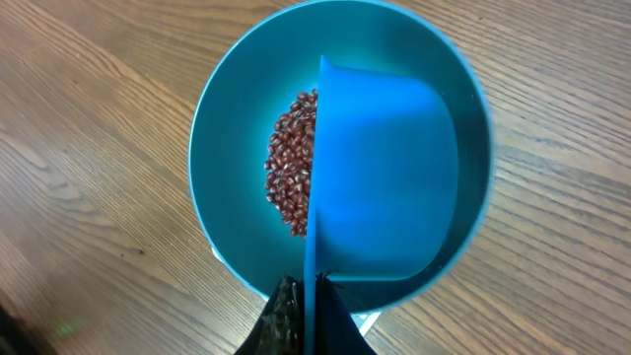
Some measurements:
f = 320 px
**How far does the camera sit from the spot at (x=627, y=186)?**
Depth: 20.5 cm.

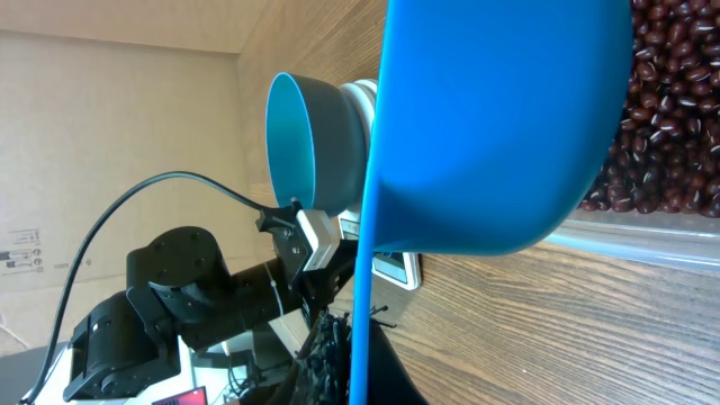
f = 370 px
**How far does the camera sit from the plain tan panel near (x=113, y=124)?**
Depth: 96.5 cm.

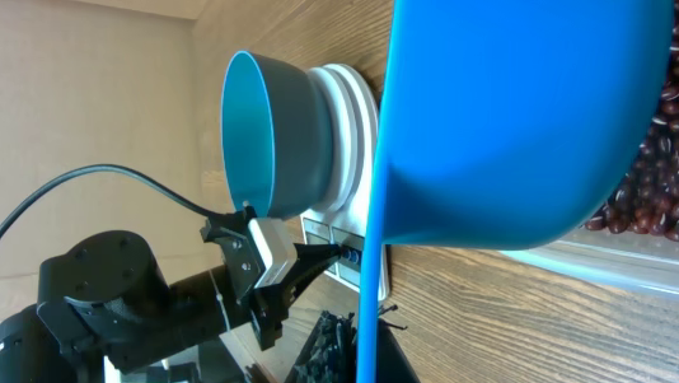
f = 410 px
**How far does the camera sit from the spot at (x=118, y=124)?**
Depth: 104.7 cm.

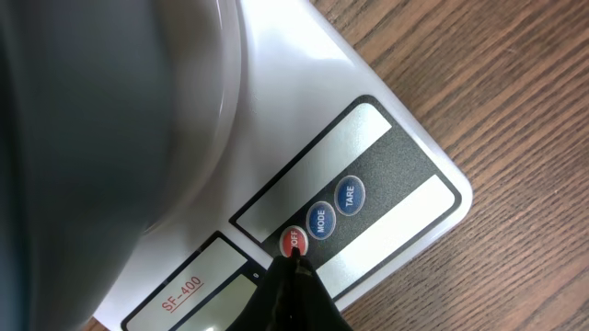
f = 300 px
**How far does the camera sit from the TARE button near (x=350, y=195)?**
Depth: 10.8 cm.

